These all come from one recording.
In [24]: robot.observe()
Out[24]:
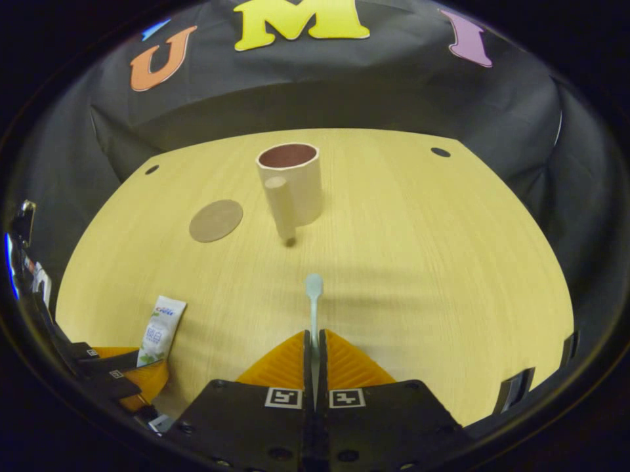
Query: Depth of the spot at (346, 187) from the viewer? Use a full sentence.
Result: As far as I can tell, the spot at (346, 187) is 0.345 m from the camera.
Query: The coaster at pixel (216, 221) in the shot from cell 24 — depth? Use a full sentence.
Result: The distance between the camera and the coaster at pixel (216, 221) in the shot from cell 24 comes out to 0.310 m.
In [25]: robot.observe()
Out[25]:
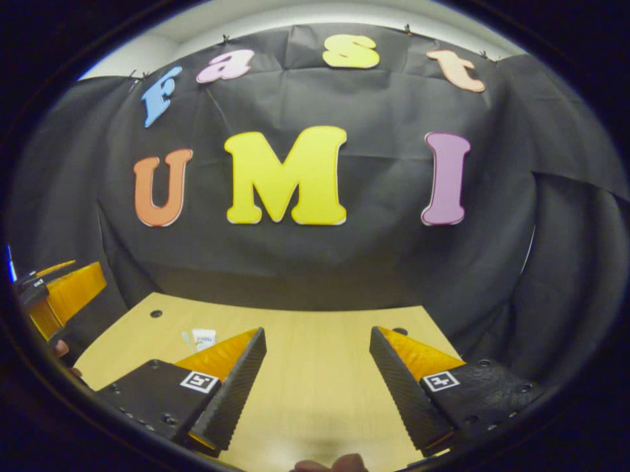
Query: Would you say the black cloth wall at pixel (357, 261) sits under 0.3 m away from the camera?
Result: no
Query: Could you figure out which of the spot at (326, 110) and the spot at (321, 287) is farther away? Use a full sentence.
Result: Depth comparison of the spot at (326, 110) and the spot at (321, 287): the farther is the spot at (321, 287).
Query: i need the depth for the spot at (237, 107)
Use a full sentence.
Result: The distance between the lens and the spot at (237, 107) is 0.518 m.
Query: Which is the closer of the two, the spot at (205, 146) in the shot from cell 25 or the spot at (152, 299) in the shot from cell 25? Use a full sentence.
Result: Checking the spot at (205, 146) in the shot from cell 25 against the spot at (152, 299) in the shot from cell 25, the one with less depth is the spot at (205, 146) in the shot from cell 25.
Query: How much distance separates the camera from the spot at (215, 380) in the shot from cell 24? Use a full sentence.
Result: Seen from the camera, the spot at (215, 380) in the shot from cell 24 lies at a depth of 0.064 m.
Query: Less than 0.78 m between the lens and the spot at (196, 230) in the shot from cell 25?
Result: yes
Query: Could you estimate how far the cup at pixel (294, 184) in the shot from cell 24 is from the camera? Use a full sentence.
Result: The estimated depth of the cup at pixel (294, 184) in the shot from cell 24 from the camera is 0.238 m.
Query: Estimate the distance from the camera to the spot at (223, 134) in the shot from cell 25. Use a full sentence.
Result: The estimated depth of the spot at (223, 134) in the shot from cell 25 from the camera is 0.546 m.
